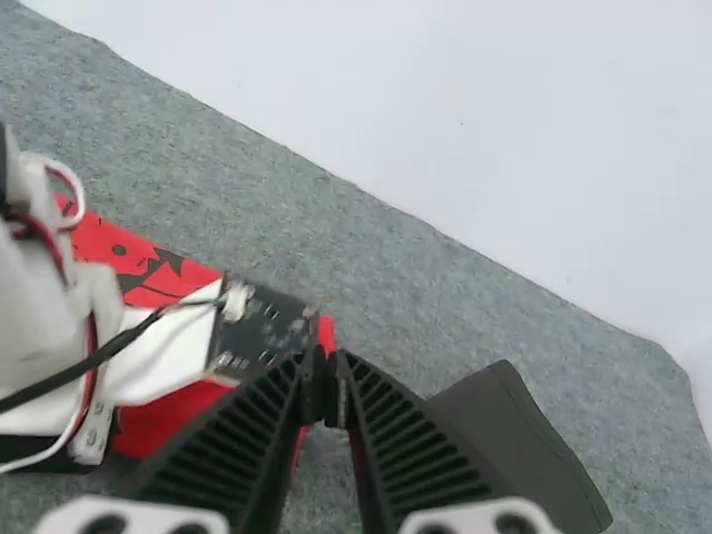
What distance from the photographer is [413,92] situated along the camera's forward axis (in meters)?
0.535

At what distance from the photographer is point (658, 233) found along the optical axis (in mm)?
584

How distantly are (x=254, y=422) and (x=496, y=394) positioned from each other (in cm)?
35.3

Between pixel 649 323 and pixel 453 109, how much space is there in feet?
1.275

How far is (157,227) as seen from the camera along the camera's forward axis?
0.417 m

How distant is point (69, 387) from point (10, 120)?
14.89 inches

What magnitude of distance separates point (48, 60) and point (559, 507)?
615mm

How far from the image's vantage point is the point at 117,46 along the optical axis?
56.0 centimetres

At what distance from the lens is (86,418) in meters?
0.158

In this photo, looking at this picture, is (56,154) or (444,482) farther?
(56,154)

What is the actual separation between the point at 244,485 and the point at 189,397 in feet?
0.806

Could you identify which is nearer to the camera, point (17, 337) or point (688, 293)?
point (17, 337)

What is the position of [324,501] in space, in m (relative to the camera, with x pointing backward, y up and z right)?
(-0.321, -0.149, -0.027)

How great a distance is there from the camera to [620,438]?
0.507 m

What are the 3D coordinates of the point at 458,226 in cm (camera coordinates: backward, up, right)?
(-62.1, 5.1, 11.4)

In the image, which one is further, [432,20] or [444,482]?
[432,20]

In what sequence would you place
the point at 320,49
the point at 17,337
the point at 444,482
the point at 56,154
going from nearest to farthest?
the point at 444,482
the point at 17,337
the point at 56,154
the point at 320,49

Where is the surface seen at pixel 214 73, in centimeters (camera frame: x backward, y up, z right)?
(-56.1, 21.6, -17.0)

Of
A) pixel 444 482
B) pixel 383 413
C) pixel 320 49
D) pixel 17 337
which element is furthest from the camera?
pixel 320 49

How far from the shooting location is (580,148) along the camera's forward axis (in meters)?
0.541

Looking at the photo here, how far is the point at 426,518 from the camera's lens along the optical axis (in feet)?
0.242

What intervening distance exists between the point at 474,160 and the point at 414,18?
162 mm

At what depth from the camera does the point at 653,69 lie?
0.485 meters
